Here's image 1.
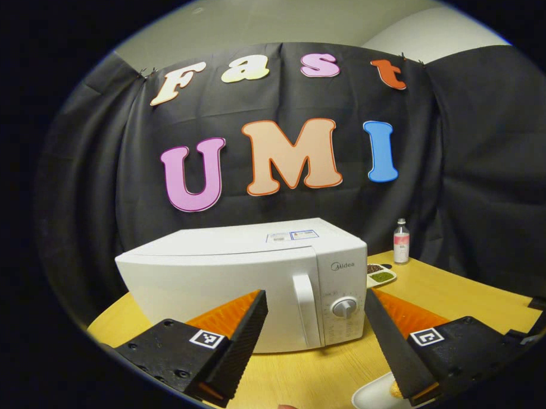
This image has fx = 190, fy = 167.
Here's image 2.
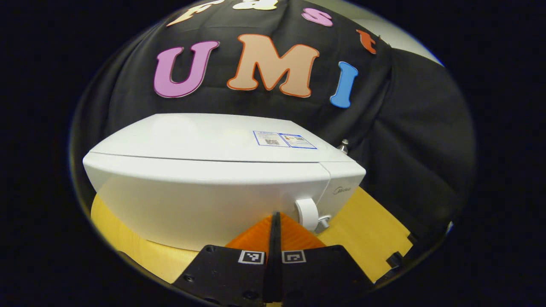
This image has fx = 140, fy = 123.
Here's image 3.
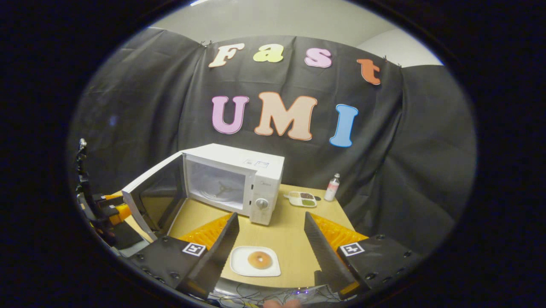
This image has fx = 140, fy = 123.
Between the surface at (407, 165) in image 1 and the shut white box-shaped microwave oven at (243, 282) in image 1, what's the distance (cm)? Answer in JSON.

{"answer_cm": 80.0}

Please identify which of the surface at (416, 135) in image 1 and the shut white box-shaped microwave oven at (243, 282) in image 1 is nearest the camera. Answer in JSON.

{"answer": "shut white box-shaped microwave oven at (243, 282) in image 1"}

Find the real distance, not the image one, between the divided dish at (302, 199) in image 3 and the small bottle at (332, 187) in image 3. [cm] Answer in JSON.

{"answer_cm": 19.7}

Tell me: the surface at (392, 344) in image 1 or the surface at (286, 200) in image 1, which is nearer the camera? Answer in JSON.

{"answer": "surface at (392, 344) in image 1"}

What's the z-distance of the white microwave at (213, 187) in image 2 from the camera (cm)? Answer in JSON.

{"answer_cm": 9.6}

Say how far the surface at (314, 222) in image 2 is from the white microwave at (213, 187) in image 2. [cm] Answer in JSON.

{"answer_cm": 10.4}

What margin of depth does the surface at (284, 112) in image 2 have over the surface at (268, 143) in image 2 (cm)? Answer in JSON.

{"answer_cm": 35.5}

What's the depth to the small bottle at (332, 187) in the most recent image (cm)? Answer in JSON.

{"answer_cm": 74.2}

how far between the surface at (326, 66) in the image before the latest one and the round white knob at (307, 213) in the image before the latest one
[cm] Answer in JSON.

{"answer_cm": 66.1}

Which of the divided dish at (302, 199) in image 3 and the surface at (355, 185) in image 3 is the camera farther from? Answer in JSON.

{"answer": "surface at (355, 185) in image 3"}

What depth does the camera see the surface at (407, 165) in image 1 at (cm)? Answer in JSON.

{"answer_cm": 65.1}

